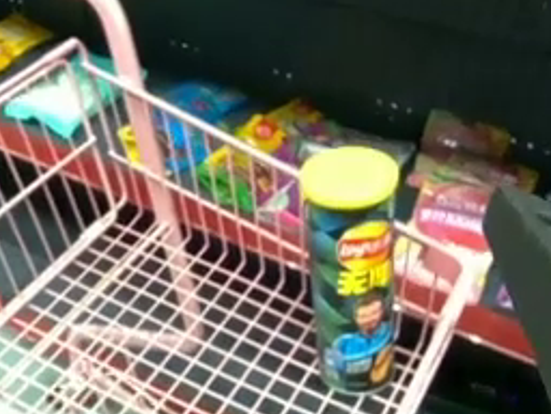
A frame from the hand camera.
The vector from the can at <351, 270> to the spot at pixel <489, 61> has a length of 0.547 meters.
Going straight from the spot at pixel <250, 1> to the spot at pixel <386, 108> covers 0.251 meters.
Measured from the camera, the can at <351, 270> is 0.521 meters away.
